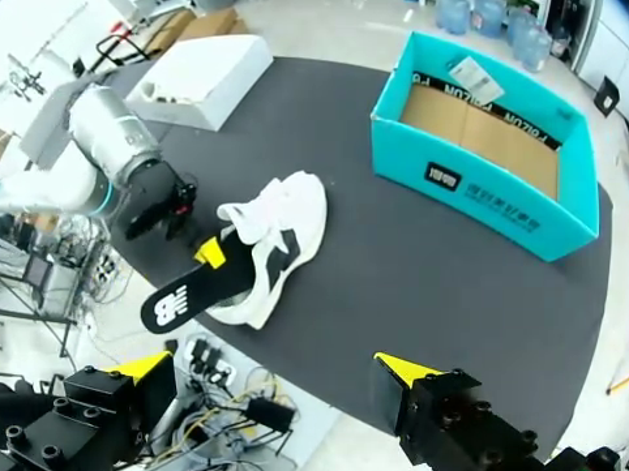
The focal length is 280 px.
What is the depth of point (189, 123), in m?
0.649
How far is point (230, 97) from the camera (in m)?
0.595
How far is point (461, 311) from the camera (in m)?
0.374
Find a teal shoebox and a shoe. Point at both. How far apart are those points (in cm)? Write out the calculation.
Teal shoebox: pixel (469, 132), depth ≈ 41.9 cm
Shoe: pixel (279, 223), depth ≈ 41.6 cm
Gap across the image ≈ 44.3 cm
Depth gap = 41.9 − 41.6 = 0.3 cm
Distance = √(gap across the image² + depth gap²) = √(44.3² + 0.3²) = 44.3 cm
